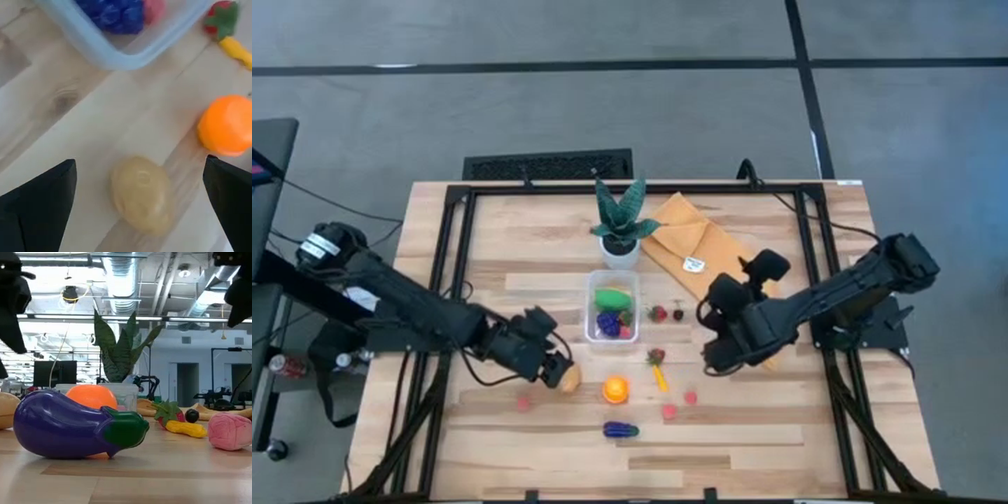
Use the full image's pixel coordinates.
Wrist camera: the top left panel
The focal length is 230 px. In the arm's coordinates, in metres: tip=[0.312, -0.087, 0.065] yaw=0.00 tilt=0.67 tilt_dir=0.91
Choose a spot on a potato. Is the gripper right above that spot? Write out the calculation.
Potato: at (142, 192)
Where the gripper would land: (89, 167)
Error right in the image ≈ 0.026 m
Error up in the image ≈ -0.016 m
Image right, in the arm's axes = (cos(yaw), sin(yaw)) = (cos(0.00), sin(0.00)) = (1.000, 0.000)
Image up, in the arm's axes = (-sin(yaw), cos(yaw)) = (0.000, 1.000)
Move = error right · image right + error up · image up = 0.026 · (1.000, 0.000) + (-0.016) · (0.000, 1.000) = (0.026, -0.016) m
Target = tip + move = (0.312, -0.087) + (0.026, -0.016) = (0.338, -0.103) m
Distance to move = √(0.026² + (-0.016)²) = 0.031 m
Lined up (within 0.02 m)? 0.031 ≥ 0.02, so no
